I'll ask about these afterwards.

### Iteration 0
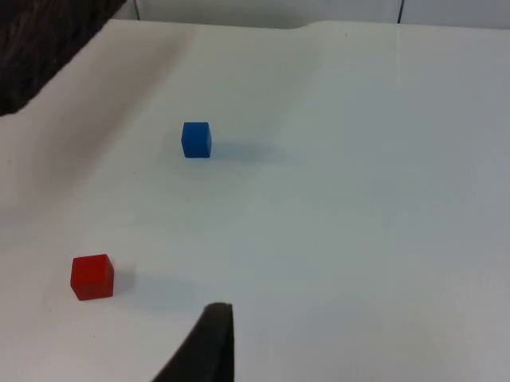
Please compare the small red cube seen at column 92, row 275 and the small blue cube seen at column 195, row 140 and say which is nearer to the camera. the small red cube

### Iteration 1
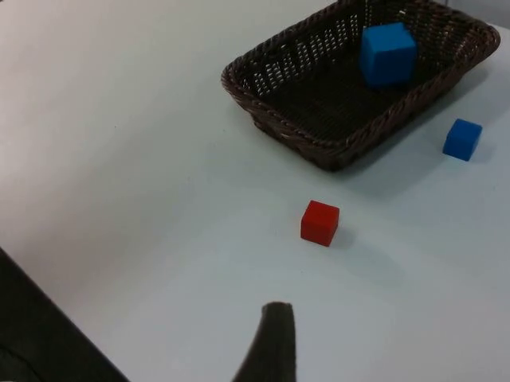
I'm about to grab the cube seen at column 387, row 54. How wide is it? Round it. approx. 0.07m
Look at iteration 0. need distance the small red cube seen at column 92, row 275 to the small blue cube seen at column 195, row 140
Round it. approx. 0.19m
